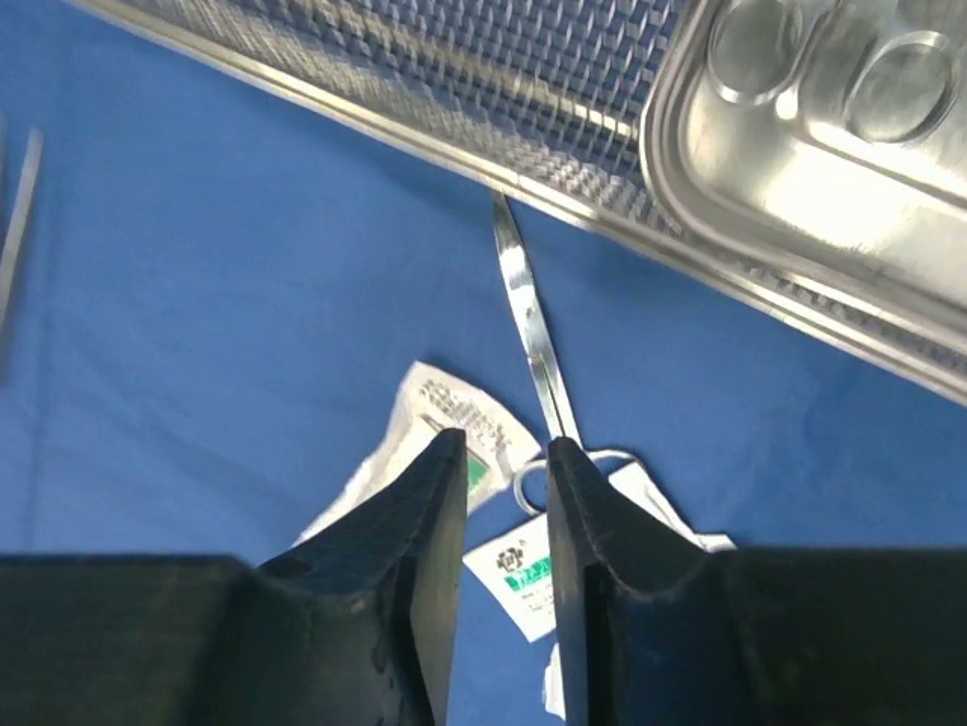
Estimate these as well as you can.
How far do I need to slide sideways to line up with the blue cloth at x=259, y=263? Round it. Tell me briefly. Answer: 4 inches left, more or less.
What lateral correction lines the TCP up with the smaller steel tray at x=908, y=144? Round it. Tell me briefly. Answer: Should be 5 inches right.
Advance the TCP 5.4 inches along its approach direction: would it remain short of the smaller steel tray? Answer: nope
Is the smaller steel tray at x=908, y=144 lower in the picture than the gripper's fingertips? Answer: Nope.
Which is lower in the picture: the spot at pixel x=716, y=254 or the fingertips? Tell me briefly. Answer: In the picture, the fingertips appear lower than the spot at pixel x=716, y=254.
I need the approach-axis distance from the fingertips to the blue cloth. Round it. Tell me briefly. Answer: 5 inches ahead.
